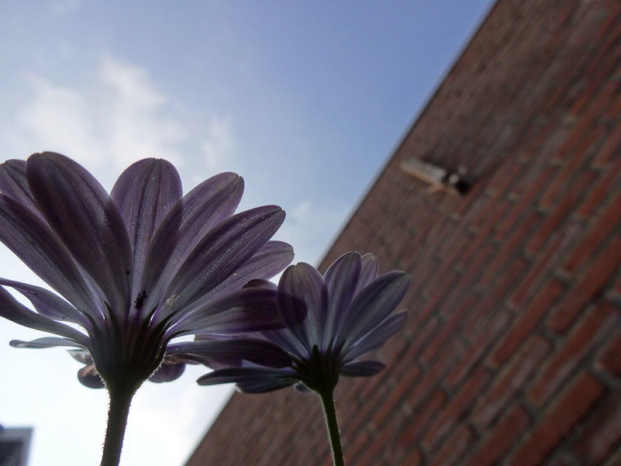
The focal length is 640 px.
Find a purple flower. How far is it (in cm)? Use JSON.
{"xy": [325, 325], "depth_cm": 12.9}
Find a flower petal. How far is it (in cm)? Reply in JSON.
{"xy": [84, 222], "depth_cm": 10.8}
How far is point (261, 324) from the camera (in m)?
0.113
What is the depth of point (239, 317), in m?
0.112
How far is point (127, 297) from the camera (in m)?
0.113
